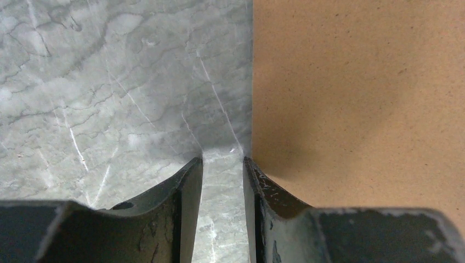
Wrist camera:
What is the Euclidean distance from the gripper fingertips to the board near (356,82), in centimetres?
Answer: about 9.0 centimetres
